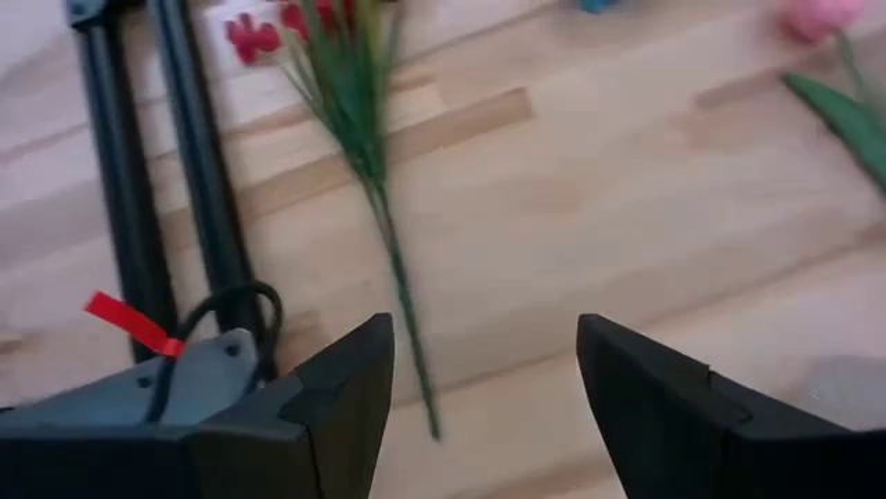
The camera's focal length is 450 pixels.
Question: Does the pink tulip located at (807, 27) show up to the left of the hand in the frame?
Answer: No

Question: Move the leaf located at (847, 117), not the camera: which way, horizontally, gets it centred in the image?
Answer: Left

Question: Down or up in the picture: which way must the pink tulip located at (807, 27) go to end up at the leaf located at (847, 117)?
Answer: Down

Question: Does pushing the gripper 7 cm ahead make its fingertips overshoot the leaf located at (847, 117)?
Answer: No

